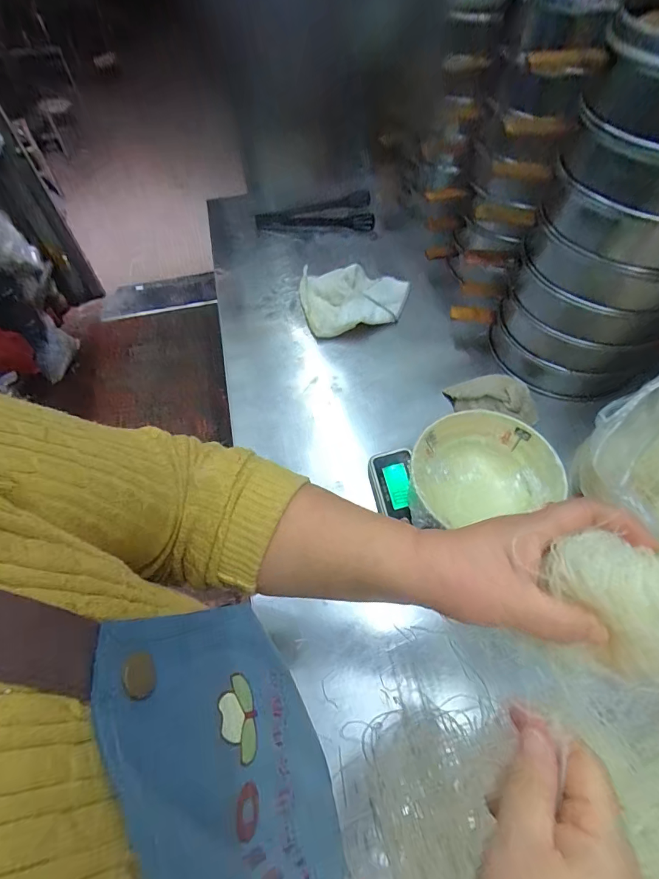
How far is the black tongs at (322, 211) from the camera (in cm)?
91.5
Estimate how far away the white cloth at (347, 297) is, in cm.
78.6
